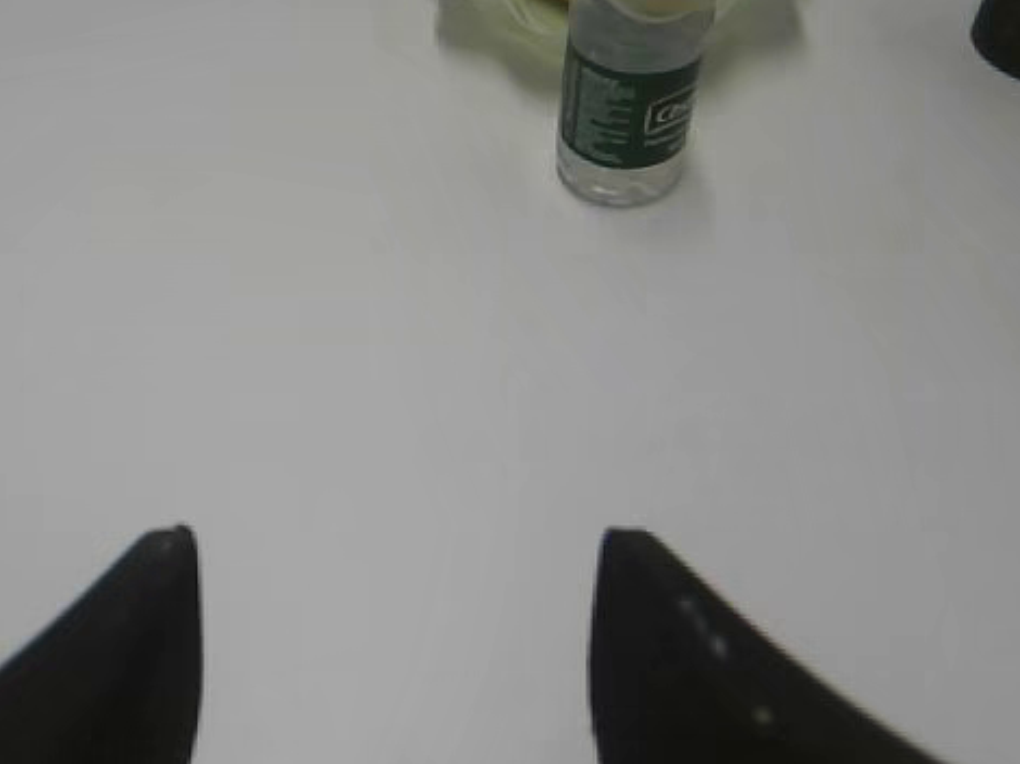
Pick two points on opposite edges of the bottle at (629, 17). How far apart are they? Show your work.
True span ~ 5.5 cm
Endpoints: (572, 11), (708, 26)
Span in the image = sqrt((708 - 572)**2 + (26 - 11)**2) = 137 px
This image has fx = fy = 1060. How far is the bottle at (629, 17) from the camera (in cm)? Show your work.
Distance from the camera = focal length * true span / span in the image = 1060 * 5.5 / 137 = 42.6 cm
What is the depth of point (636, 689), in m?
0.101
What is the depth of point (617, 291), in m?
0.465
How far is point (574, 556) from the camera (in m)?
0.381
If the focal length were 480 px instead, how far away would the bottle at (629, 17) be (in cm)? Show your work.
Distance from the camera = focal length * true span / span in the image = 480 * 5.5 / 137 = 19.3 cm
